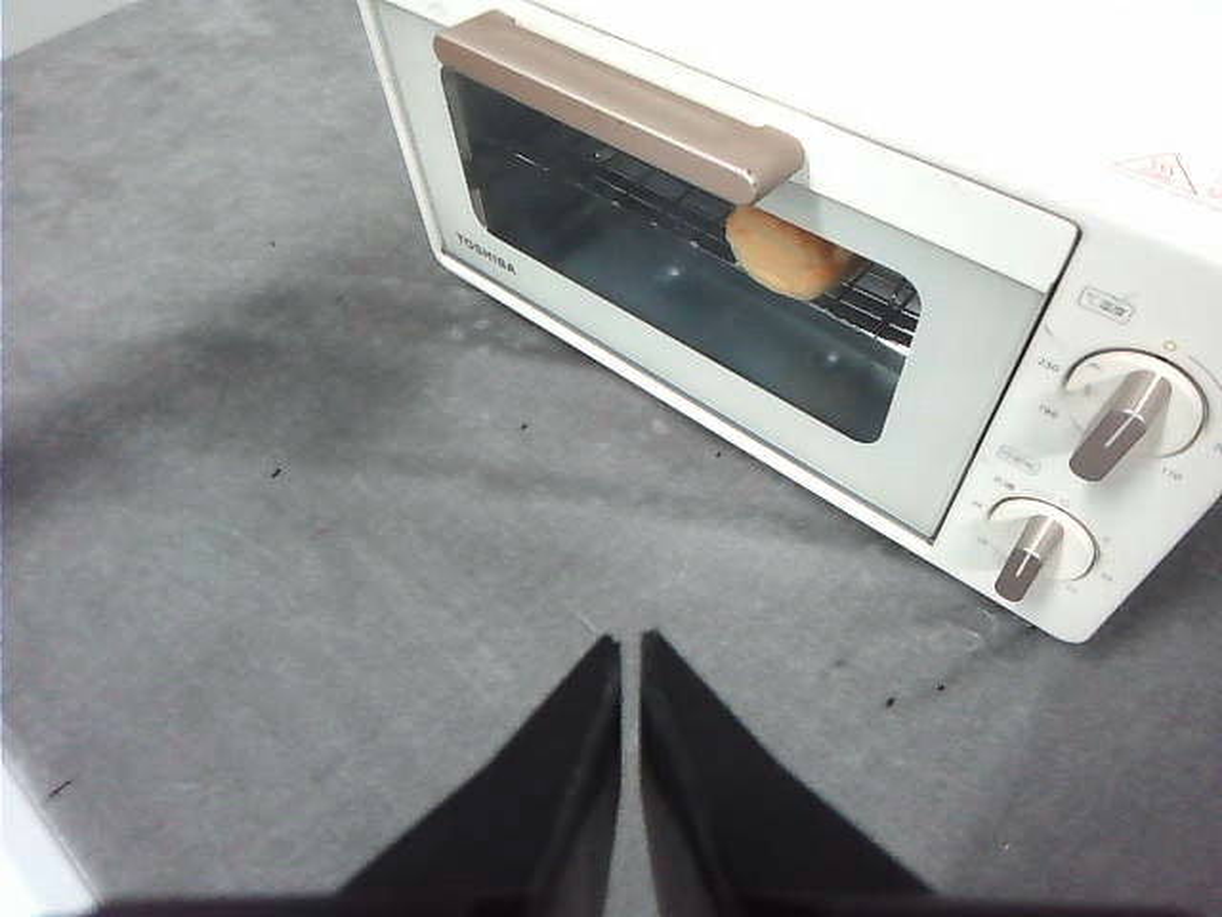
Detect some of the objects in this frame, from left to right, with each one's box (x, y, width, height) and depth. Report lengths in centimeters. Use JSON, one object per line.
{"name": "white toaster oven", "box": [361, 0, 861, 642], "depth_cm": 25.5}
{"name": "brown bread roll", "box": [726, 206, 129, 94], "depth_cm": 33.0}

